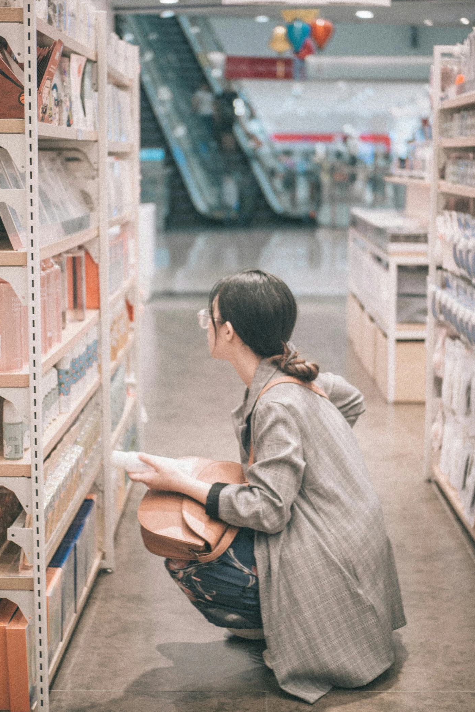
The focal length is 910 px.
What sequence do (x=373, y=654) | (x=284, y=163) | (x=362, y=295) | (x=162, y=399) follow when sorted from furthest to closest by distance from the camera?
1. (x=284, y=163)
2. (x=362, y=295)
3. (x=162, y=399)
4. (x=373, y=654)

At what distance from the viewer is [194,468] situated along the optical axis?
270 cm

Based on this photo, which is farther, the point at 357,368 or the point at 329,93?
the point at 329,93

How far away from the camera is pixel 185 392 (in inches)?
256

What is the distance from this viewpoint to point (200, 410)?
601cm

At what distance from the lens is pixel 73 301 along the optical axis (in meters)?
3.36

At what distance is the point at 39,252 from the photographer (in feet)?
7.57

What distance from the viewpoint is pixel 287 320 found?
102 inches

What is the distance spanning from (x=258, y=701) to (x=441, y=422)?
2.15 m

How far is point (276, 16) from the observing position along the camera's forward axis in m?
11.0

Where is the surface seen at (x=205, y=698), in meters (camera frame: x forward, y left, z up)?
(2.67, 0.09, -1.01)

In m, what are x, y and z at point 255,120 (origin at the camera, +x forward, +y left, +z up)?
(21.54, -0.43, 5.63)

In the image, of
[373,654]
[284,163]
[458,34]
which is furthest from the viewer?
[284,163]

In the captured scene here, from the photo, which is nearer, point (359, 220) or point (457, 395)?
point (457, 395)

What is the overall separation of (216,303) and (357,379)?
14.4 ft

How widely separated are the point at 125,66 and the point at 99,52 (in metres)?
0.98

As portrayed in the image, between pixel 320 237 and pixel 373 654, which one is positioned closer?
pixel 373 654

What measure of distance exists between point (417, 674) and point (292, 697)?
1.40 ft

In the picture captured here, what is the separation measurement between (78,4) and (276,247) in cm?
1332

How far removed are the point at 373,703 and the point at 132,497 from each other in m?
2.12

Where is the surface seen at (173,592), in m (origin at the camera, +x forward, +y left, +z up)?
(3.46, 0.24, -0.90)

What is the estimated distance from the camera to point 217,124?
20.4 m

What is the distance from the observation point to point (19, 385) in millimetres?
2310
